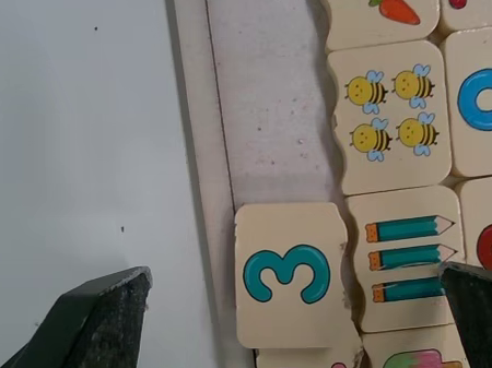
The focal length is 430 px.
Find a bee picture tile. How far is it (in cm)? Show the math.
Position in the image: (390, 115)
Endpoints: (382, 46), (399, 188)
Size in the image = sqrt((399 - 382)^2 + (188 - 46)^2) = 143 px
Physical size ≈ 3.5 cm
Distance = focal length * physical size / size in the image = 430 * 3.5 / 143 = 10.5 cm
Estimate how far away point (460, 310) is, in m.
0.09
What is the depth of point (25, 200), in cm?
11.8
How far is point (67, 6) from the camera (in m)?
0.11
